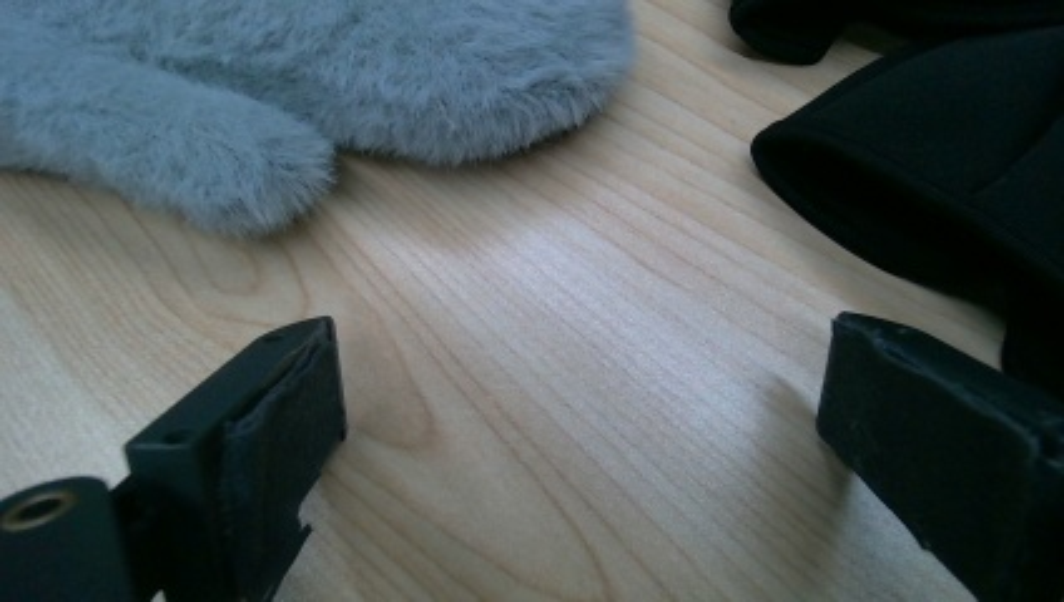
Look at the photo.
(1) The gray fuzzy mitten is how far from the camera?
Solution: It's roughly 4.6in from the lens.
